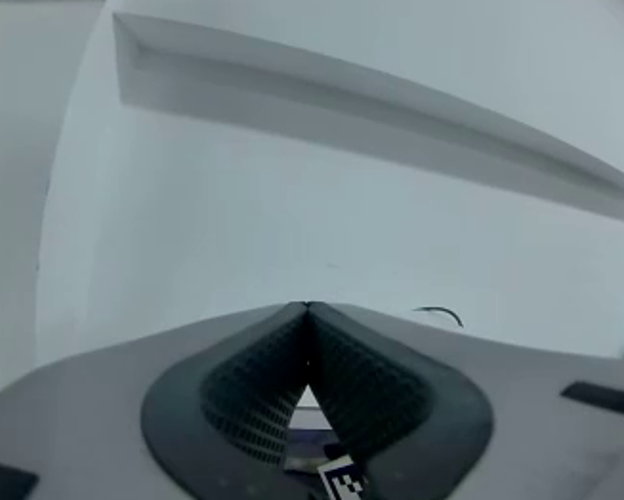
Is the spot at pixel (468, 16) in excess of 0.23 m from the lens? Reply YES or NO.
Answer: YES.
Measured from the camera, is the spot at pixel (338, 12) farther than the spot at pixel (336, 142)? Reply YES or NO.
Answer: NO.
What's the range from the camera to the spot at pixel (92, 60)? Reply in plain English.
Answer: The camera is separated from the spot at pixel (92, 60) by 0.375 m.
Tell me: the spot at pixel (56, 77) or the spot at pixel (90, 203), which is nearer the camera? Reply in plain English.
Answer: Of the spot at pixel (56, 77) and the spot at pixel (90, 203), the shallower in depth is the spot at pixel (56, 77).
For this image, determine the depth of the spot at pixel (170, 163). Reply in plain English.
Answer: From the viewpoint of this photo, the spot at pixel (170, 163) is 0.600 m away.
